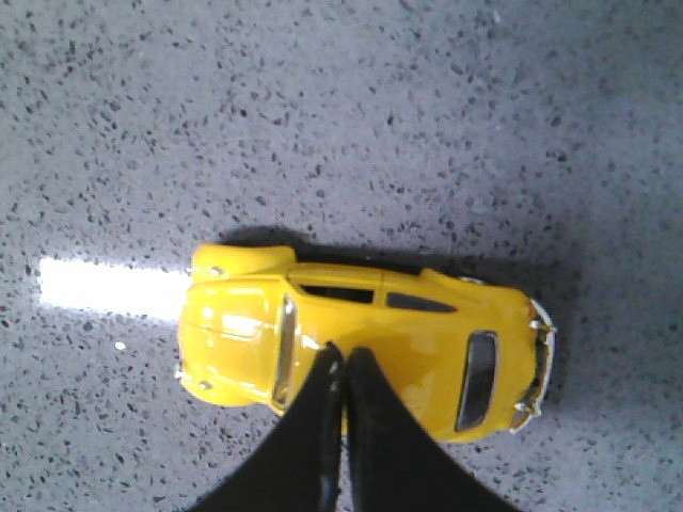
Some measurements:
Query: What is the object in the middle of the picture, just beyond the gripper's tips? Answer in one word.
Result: Car
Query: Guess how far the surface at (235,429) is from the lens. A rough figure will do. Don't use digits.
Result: Eighteen centimetres
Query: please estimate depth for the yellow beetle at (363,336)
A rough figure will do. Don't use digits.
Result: Thirteen centimetres
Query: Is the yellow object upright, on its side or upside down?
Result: Upright, on its wheels
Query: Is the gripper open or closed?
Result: Closed, or nearly so
